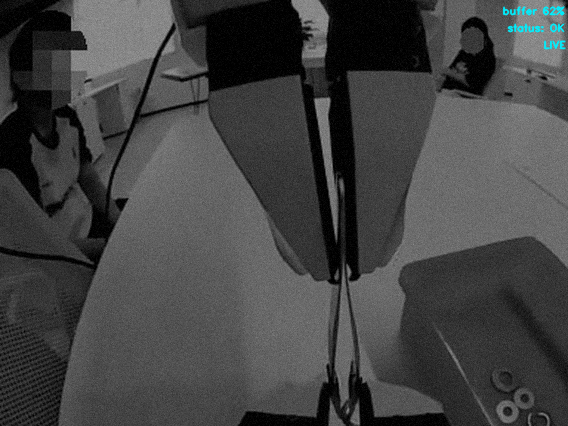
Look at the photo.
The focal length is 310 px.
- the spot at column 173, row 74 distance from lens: 80cm
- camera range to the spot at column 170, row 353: 20cm
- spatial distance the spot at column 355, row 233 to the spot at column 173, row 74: 90cm
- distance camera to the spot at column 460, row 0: 294cm
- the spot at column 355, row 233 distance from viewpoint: 7cm
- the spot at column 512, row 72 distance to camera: 250cm
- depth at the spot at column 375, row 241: 7cm
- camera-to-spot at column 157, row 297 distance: 25cm
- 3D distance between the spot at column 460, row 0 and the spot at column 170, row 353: 460cm
